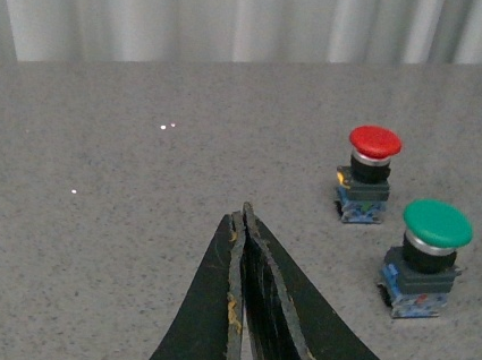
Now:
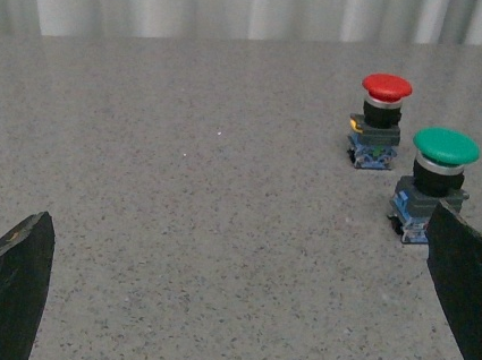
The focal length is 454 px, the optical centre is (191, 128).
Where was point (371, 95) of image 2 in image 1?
[359, 151]
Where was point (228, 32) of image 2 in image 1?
[212, 54]
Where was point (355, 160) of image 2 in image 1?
[342, 214]
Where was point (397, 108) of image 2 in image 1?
[386, 164]
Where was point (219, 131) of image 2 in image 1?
[201, 179]
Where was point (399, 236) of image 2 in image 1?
[389, 309]
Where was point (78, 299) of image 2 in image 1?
out of view
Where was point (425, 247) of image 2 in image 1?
[416, 322]
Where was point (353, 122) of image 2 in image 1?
[340, 176]
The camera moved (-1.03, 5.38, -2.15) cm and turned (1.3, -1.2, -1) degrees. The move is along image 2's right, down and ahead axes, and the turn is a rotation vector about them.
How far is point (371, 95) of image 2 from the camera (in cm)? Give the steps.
Same point in image 1: (359, 151)
Lens distortion: small
With the camera's turn undone = (359, 151) rotated by (-1.3, 1.2, 1) degrees = (370, 165)
Parallax in y = 165 - 95 = 70 px
Pixels from centre = 165 - 128 = 37 px
Depth = (focal length * move down - pixels from centre * move ahead) / parallax = (454 * 5.38 - 37 * (-2.15)) / 70 = (2442.52 - (-79.55)) / 70 = 2522.07 / 70 = 36.0 cm
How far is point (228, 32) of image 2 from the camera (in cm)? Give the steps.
Same point in image 1: (212, 54)
Lens distortion: small
With the camera's turn undone = (212, 54) rotated by (-1.3, 1.2, 1) degrees = (223, 65)
Parallax in y = 65 - 32 = 33 px
Pixels from centre = 65 - 128 = -63 px
Depth = (focal length * move down - pixels from centre * move ahead) / parallax = (454 * 5.38 - (-63) * (-2.15)) / 33 = (2442.52 - 135.45) / 33 = 2307.07 / 33 = 69.9 cm
